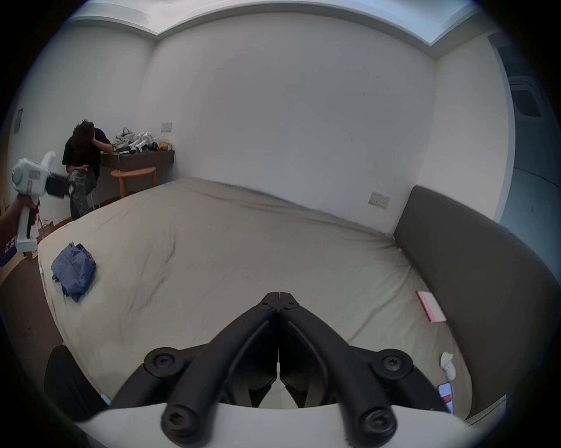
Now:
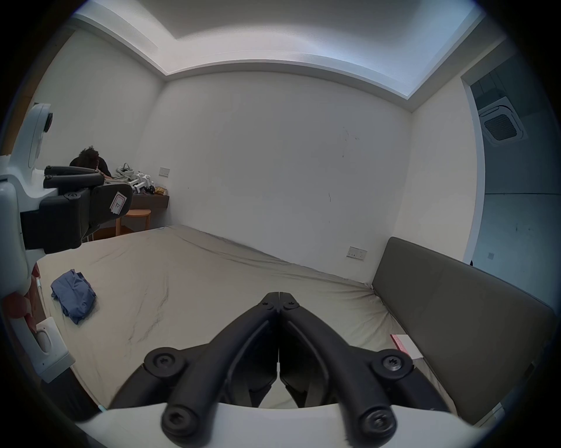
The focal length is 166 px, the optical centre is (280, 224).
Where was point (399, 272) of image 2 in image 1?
[424, 223]
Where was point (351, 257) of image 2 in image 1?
[372, 204]
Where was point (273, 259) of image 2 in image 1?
[290, 205]
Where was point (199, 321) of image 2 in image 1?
[210, 275]
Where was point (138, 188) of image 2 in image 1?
[139, 147]
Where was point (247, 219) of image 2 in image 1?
[260, 163]
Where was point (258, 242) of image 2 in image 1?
[273, 187]
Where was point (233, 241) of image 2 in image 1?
[245, 188]
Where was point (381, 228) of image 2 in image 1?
[404, 176]
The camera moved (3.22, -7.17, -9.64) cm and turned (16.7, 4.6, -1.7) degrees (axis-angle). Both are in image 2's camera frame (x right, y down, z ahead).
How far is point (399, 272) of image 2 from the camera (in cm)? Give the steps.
Same point in image 1: (424, 223)
Lens distortion: too large to triangulate
Depth by eye ≈ 97.5 cm
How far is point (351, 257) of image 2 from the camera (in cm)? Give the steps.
Same point in image 1: (372, 204)
Lens distortion: too large to triangulate
Depth by eye ≈ 136.4 cm
